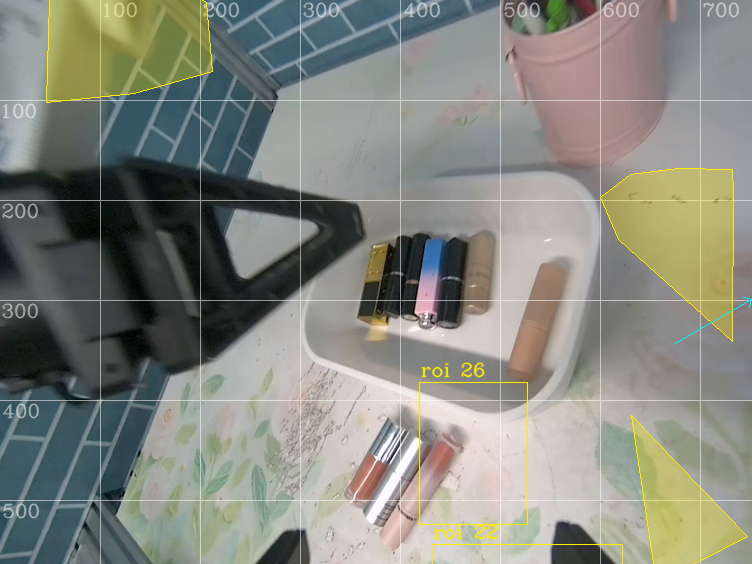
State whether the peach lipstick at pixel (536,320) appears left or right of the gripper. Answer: right
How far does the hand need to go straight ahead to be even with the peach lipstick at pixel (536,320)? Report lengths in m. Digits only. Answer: 0.193
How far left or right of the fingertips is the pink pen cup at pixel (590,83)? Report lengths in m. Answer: right: 0.111
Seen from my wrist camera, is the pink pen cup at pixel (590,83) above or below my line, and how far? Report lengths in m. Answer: up: 0.113
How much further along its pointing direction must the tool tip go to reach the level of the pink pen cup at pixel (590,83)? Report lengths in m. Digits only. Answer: 0.229
